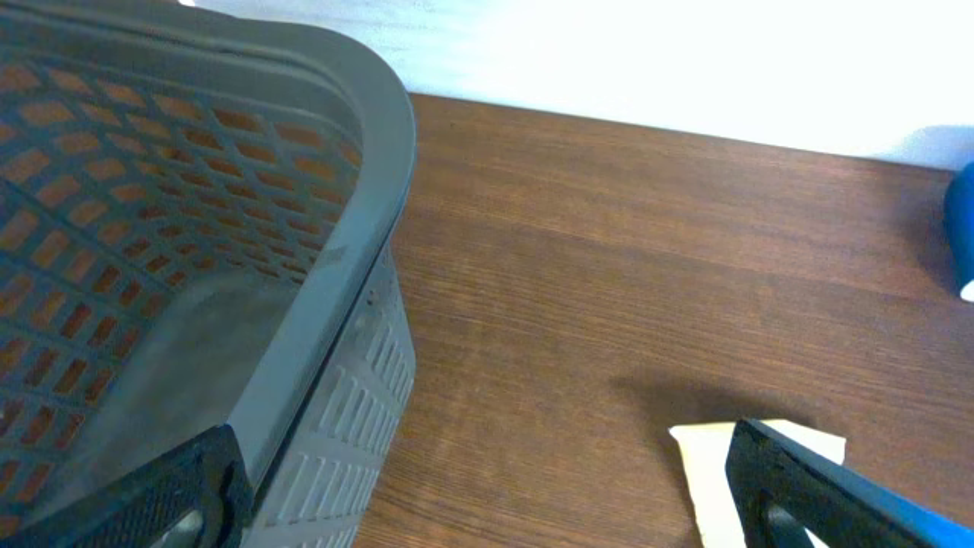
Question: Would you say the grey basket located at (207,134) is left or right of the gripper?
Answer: left

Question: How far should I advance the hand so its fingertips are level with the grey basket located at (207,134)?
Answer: 21.4 cm

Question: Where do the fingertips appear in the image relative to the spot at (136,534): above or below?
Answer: above

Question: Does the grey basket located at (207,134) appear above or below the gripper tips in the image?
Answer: above

